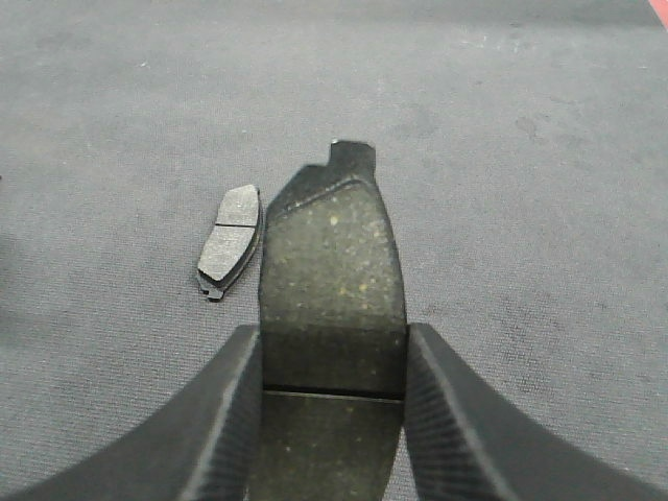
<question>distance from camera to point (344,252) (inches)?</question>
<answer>Roughly 4.7 in.</answer>
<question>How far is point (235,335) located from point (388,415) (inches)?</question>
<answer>Roughly 1.6 in.</answer>
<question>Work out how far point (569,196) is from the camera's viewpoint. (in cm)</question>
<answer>Roughly 43.4 cm.</answer>
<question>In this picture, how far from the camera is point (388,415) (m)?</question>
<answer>Roughly 0.119 m.</answer>
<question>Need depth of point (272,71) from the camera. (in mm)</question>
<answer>Roughly 580 mm.</answer>
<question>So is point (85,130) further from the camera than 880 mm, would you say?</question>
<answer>No.</answer>
